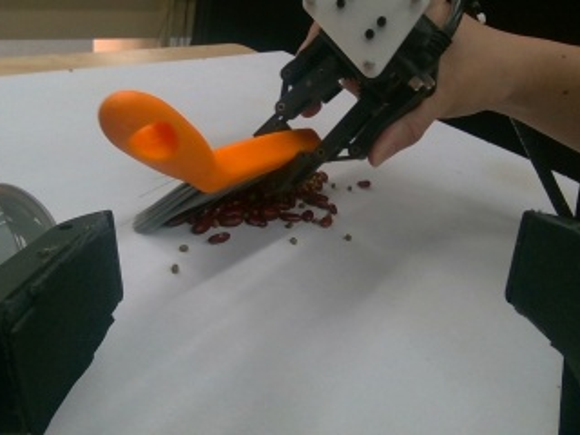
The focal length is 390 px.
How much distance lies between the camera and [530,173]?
0.524 metres

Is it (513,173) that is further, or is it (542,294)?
(513,173)

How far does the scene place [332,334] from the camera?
219 millimetres

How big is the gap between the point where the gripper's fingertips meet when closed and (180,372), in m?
0.109

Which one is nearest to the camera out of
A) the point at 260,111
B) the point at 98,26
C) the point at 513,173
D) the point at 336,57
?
the point at 336,57

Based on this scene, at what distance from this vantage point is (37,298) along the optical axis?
0.201 feet

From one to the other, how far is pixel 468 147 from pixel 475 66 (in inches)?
11.90

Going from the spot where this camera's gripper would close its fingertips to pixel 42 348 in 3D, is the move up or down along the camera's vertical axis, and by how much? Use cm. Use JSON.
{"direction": "down", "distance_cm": 2.0}

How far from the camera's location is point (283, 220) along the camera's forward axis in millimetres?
293

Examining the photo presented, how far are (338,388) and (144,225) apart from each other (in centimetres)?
14.9

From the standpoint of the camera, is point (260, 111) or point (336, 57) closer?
point (336, 57)

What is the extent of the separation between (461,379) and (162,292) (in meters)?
0.169

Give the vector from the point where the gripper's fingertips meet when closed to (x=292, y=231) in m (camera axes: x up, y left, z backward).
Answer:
(-0.008, 0.003, -0.174)

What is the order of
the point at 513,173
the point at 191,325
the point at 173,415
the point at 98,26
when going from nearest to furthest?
1. the point at 173,415
2. the point at 191,325
3. the point at 513,173
4. the point at 98,26

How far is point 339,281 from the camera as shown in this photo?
256 mm

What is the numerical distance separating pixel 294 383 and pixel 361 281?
9.3 centimetres

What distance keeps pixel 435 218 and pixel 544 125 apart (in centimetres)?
10.8

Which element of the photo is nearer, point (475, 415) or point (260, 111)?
point (475, 415)

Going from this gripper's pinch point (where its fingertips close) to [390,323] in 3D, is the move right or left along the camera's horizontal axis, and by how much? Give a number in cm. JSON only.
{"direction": "right", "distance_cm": 5.5}

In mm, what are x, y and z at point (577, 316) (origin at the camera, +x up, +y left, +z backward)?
(-18, -52, -73)

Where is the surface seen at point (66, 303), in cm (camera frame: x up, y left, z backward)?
(-1.6, 4.1, -6.9)

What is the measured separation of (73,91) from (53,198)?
181 mm

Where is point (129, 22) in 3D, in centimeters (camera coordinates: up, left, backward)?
(80.7, 66.4, -158.8)

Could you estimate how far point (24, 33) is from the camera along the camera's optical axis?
1.325 metres

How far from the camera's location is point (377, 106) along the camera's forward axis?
23.4cm

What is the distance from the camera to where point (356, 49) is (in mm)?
184

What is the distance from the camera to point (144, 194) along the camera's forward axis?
0.273m
